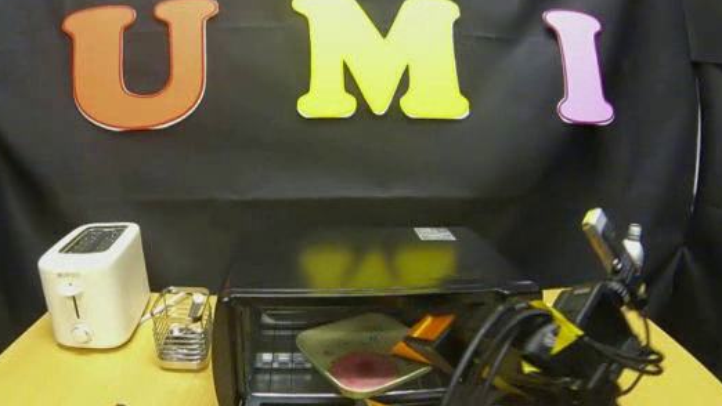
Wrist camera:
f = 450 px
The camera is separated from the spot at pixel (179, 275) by 74.4 cm.
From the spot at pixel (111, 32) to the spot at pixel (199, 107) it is 24.1 cm.
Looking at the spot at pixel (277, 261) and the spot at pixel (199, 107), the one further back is the spot at pixel (199, 107).
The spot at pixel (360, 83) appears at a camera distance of 77.1 cm.
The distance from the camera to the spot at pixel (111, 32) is 65.4 cm.
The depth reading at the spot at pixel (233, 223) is 74.8 cm.
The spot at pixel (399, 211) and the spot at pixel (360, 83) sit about 26.9 cm from each other.
